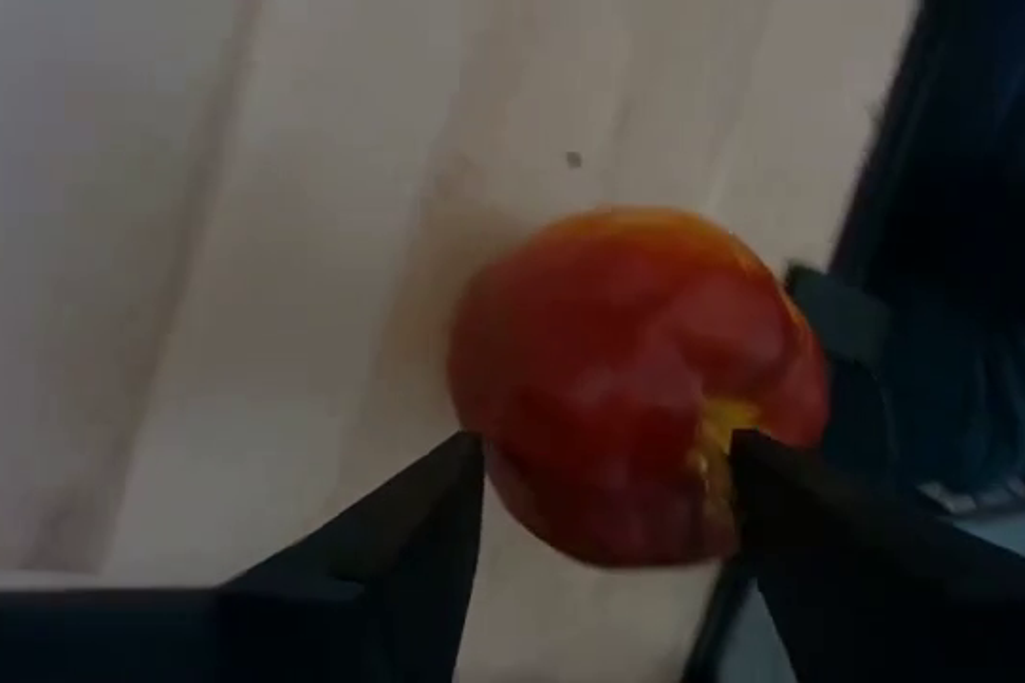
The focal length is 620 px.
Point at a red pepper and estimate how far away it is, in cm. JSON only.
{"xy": [633, 348], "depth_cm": 10.4}
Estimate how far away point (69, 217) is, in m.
0.13
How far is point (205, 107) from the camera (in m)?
0.14
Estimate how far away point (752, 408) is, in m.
0.11
